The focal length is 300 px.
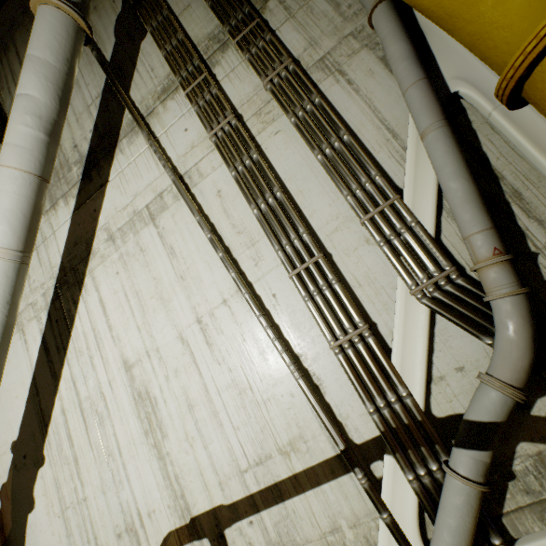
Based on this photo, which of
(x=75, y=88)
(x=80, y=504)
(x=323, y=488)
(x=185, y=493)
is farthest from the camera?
(x=75, y=88)

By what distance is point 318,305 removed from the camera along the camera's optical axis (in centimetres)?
303

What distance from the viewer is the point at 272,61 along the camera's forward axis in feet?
12.2

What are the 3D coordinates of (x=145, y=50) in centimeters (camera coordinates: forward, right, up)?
(482, -200, 349)

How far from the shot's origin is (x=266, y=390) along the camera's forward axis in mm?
3200

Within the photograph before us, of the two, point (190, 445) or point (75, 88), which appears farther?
point (75, 88)

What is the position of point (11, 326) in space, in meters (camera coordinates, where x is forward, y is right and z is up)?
(3.56, -3.13, -0.65)

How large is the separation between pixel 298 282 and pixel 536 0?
2.67 m

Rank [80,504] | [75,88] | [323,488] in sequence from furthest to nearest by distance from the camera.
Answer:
[75,88] → [80,504] → [323,488]

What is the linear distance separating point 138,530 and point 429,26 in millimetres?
6471

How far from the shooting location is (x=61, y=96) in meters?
3.72

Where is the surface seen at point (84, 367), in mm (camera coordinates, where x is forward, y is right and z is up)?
(4237, -2700, -1361)

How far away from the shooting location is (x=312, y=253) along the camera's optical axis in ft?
10.3

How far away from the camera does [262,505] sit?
3.02m

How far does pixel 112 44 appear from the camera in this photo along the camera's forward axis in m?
5.16

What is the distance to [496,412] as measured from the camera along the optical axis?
215 cm

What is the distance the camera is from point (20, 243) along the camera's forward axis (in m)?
3.51

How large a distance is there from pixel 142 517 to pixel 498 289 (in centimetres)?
452

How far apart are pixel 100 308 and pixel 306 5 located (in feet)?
15.9

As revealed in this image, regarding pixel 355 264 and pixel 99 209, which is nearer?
pixel 355 264

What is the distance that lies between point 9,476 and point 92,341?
2.55 m

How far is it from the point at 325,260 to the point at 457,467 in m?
2.01
